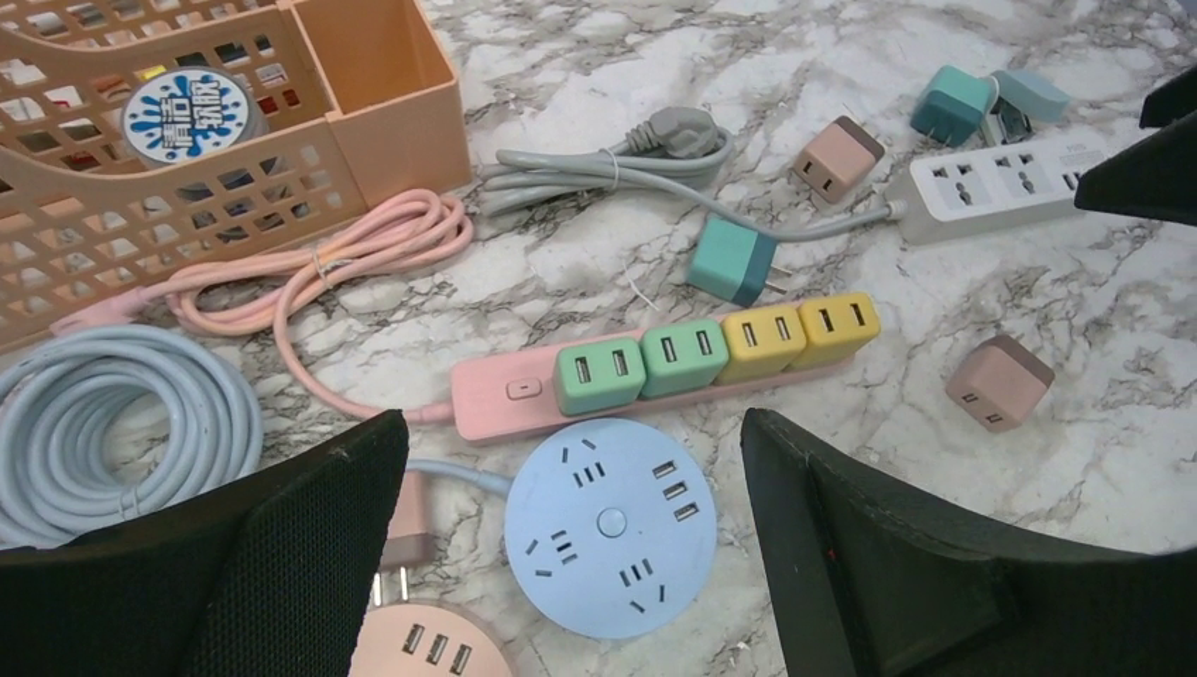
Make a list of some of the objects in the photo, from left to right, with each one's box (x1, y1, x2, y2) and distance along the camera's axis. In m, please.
- orange plastic basket: [0, 0, 471, 351], 0.401 m
- white round container: [120, 66, 270, 217], 0.308 m
- pink power strip: [450, 329, 851, 444], 0.323 m
- blue round power strip: [505, 419, 717, 639], 0.305 m
- green power adapter: [553, 337, 646, 416], 0.285 m
- green power adapter: [641, 319, 728, 399], 0.293 m
- teal power adapter: [686, 217, 786, 307], 0.368 m
- yellow power adapter: [714, 305, 807, 385], 0.300 m
- yellow power adapter: [786, 292, 881, 371], 0.308 m
- white power strip: [885, 130, 1108, 244], 0.399 m
- teal power adapter: [910, 65, 997, 147], 0.430 m

